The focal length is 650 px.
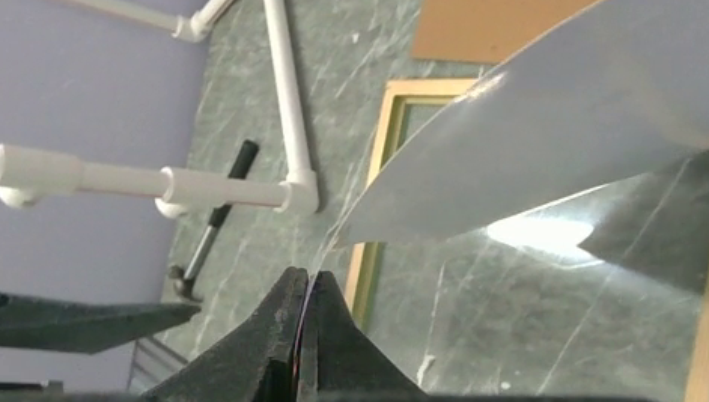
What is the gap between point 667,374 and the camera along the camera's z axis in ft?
1.447

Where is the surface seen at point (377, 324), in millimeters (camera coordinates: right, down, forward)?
(21, 120, 638)

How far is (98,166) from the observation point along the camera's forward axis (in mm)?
547

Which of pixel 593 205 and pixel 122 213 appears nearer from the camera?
pixel 593 205

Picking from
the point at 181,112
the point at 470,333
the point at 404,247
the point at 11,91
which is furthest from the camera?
the point at 181,112

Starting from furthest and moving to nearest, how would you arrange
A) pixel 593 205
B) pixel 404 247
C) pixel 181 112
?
1. pixel 181 112
2. pixel 404 247
3. pixel 593 205

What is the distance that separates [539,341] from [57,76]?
0.699 meters

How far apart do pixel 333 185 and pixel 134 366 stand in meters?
0.489

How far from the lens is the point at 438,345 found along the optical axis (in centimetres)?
58.1

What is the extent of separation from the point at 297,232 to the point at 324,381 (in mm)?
669

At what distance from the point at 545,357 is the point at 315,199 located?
0.306m

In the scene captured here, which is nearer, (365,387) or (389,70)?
(365,387)

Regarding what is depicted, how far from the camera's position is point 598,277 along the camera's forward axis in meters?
0.485

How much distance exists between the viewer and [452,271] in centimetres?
58.1

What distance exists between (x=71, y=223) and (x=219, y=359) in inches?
34.79

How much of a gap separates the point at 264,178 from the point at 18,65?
1.159 ft

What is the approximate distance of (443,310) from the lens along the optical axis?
58.3 centimetres

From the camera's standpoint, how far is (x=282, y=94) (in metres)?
0.759

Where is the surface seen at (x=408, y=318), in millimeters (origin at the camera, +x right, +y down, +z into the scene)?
(50, 109, 611)

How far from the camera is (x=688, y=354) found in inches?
17.06

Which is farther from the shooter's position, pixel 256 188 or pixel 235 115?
pixel 235 115

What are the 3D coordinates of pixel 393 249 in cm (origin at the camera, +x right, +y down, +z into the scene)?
(3.7, 4.6, 63.2)

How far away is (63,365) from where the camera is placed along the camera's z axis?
36.04 inches
